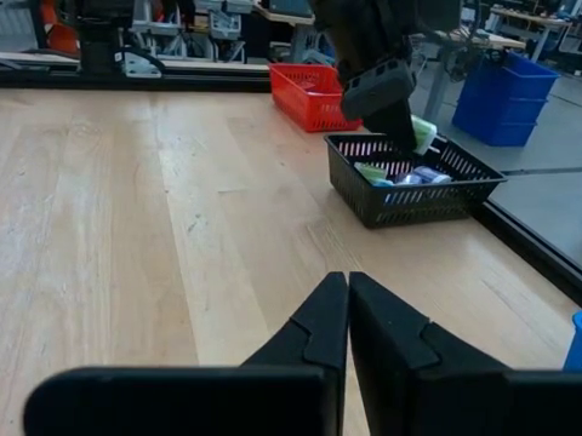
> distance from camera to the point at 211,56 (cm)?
200.3 centimetres
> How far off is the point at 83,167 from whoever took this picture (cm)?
40.0 centimetres
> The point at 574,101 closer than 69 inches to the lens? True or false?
false
